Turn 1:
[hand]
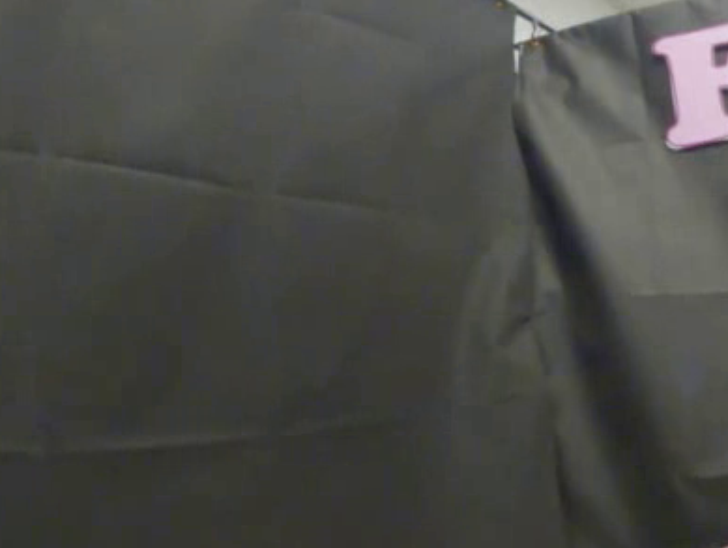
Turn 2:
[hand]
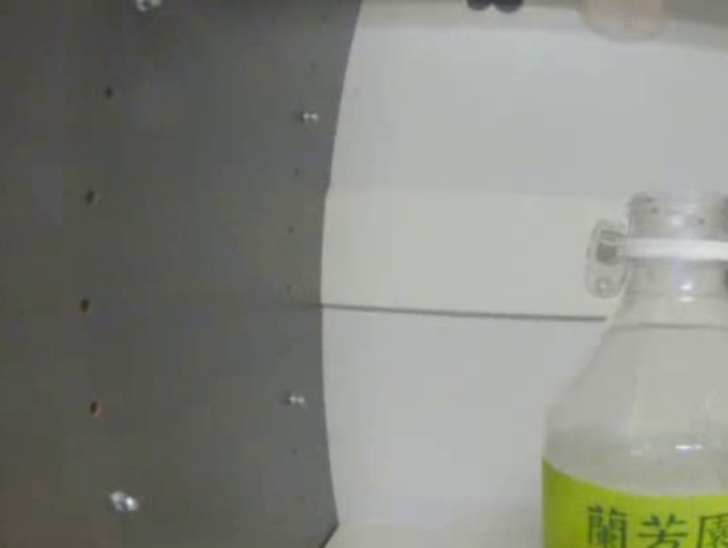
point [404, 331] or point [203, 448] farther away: point [404, 331]
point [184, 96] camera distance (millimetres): 207
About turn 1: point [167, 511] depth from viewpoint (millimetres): 718
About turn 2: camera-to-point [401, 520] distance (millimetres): 355
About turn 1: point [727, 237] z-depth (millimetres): 1020
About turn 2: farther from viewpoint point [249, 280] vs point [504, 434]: point [504, 434]
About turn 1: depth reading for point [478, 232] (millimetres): 1247
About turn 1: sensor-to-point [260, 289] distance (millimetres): 891
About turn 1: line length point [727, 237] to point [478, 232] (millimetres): 523
